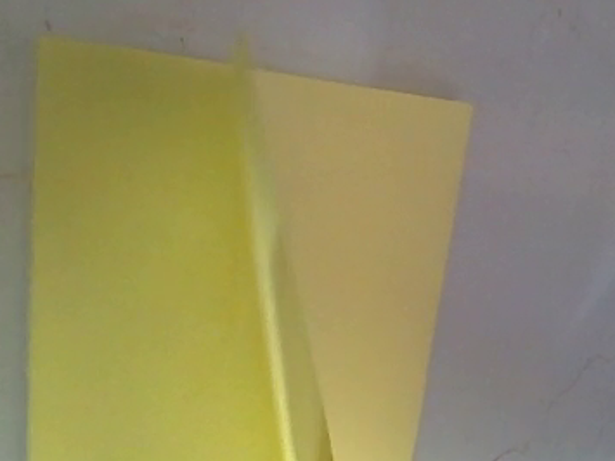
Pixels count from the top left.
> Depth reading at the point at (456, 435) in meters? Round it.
0.19 m
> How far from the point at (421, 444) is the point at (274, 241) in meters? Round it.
0.08 m
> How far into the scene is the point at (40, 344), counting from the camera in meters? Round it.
0.10 m
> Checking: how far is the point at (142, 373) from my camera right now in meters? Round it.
0.11 m
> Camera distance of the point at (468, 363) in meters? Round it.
0.18 m
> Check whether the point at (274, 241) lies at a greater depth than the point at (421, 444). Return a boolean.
False
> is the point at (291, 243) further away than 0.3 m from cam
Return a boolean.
False
